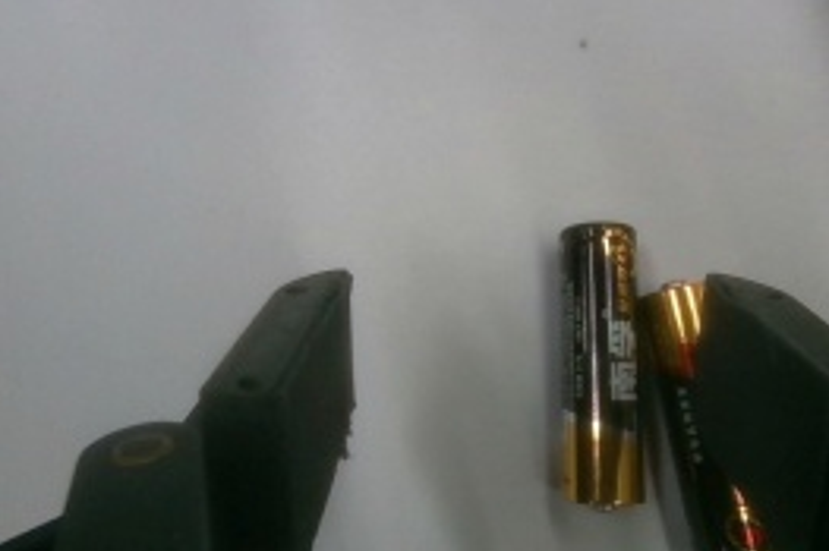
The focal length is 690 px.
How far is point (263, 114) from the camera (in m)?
0.14
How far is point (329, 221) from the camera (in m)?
0.13
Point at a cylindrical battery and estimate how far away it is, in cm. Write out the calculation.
Location: (600, 407)
Edge pixels: (602, 225), (602, 508)
Apparent span = 508 - 225 = 283 px
Actual span ≈ 4.7 cm
Distance = focal length × actual span / apparent span = 690 × 4.7 / 283 = 11.5 cm
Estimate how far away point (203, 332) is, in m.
0.13
